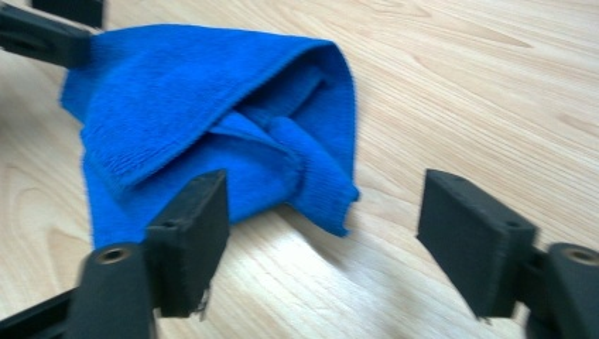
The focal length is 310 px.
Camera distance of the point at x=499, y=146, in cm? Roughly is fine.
approx. 16 cm
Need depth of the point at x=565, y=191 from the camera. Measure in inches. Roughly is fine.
approx. 6 in
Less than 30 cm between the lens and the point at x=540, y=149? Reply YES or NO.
YES
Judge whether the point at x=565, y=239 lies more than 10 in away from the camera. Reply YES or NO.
NO
